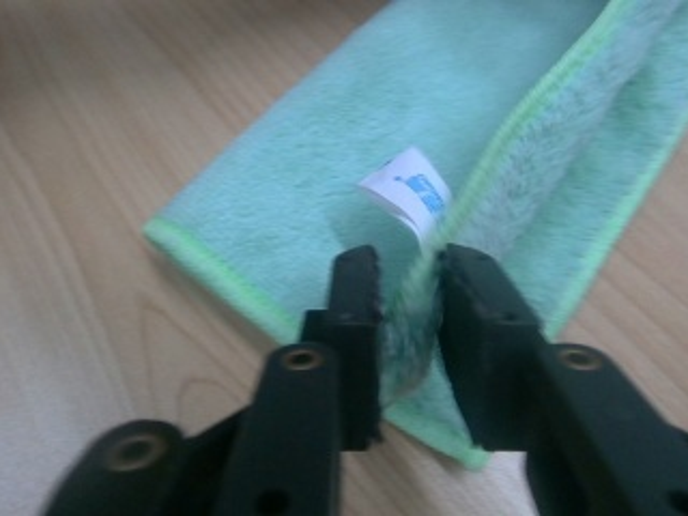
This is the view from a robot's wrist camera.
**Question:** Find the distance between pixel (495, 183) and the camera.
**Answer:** about 123mm

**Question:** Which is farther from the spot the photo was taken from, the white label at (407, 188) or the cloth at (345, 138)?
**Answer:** the cloth

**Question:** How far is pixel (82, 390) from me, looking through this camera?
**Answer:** about 137mm

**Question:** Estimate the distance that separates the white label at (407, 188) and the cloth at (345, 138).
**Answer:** about 52mm

